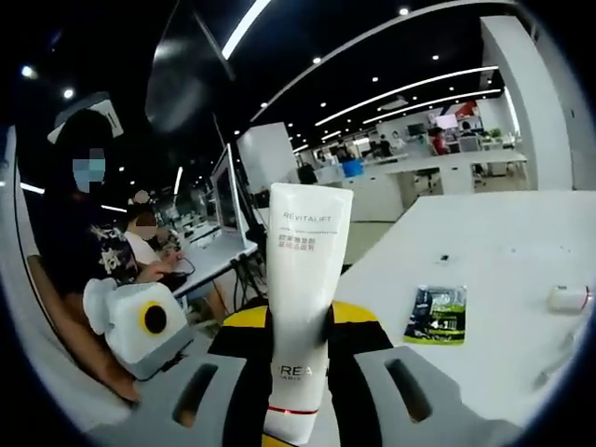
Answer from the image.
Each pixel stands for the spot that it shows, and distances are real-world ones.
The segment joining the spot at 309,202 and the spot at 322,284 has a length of 0.04 m.
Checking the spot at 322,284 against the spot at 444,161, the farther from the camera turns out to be the spot at 444,161.
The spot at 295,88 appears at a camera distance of 3.38 m.
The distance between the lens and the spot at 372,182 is 2.67 m.
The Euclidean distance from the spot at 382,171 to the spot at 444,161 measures 0.99 m.
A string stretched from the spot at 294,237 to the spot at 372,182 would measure 2.83 m.
